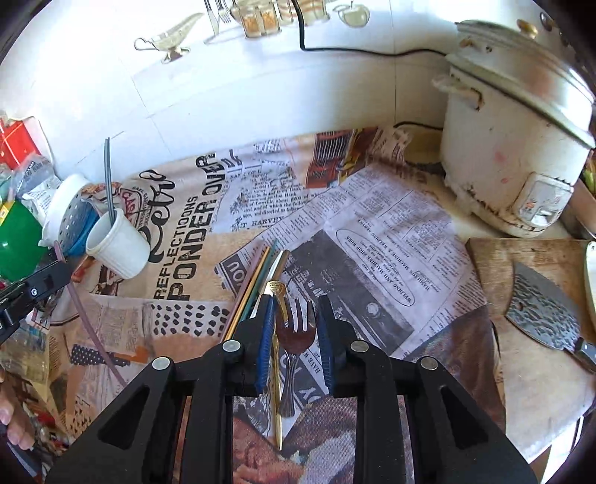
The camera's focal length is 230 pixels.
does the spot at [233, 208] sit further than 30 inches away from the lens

no

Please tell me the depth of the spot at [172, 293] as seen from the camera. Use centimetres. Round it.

29 centimetres

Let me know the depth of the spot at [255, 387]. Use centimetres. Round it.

7 centimetres

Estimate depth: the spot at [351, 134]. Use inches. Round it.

14 inches

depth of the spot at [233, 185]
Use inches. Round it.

16 inches

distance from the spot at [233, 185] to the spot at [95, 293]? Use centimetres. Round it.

35 centimetres

